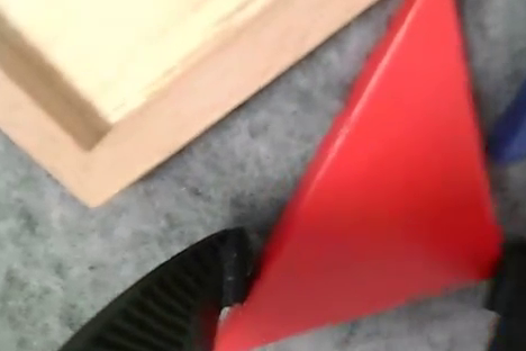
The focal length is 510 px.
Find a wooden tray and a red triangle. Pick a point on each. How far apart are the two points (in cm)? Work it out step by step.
Wooden tray: at (105, 17), depth ≈ 9.1 cm
Red triangle: at (387, 225), depth ≈ 10.2 cm
Difference across the image ≈ 6.6 cm
Depth difference = 10.2 - 9.1 = 1.1 cm
Distance = sqrt(difference across the image^2 + depth difference^2) = sqrt(6.6^2 + 1.1^2) = 6.7 cm
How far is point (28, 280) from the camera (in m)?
0.123
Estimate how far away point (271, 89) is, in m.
0.100
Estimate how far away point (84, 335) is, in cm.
8.5
